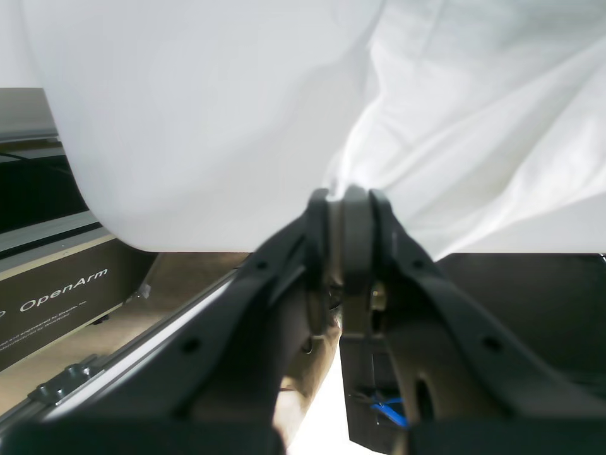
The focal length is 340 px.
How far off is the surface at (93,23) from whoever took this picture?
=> around 18.9 centimeters
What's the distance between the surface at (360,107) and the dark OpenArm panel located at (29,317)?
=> around 115.0 centimeters
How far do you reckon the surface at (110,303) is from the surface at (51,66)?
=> around 123.8 centimeters
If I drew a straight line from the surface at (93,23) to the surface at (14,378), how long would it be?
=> around 132.9 centimeters
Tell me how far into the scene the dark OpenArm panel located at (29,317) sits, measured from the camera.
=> around 98.3 centimeters
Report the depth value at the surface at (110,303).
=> around 127.8 centimeters
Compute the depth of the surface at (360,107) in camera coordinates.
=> around 14.6 centimeters
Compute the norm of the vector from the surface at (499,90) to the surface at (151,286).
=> around 150.3 centimeters
